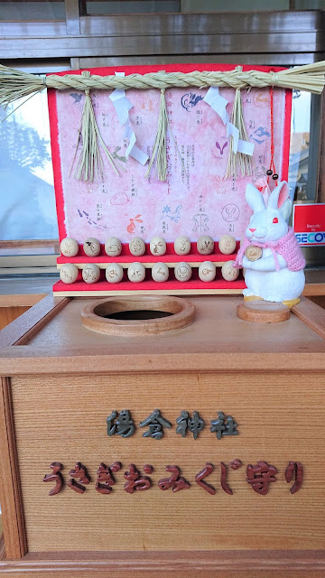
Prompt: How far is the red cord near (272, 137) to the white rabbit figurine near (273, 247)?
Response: Approximately 0.231 metres.

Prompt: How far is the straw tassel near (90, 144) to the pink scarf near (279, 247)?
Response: Approximately 0.380 metres.

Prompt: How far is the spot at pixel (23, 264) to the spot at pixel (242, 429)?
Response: Approximately 0.772 metres.

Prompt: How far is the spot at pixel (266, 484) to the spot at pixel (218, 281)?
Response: Approximately 0.364 metres.

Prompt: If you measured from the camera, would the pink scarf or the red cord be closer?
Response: The nearer one is the pink scarf.

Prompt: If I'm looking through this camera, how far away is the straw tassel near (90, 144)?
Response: The camera is 0.900 metres from the straw tassel near (90, 144).

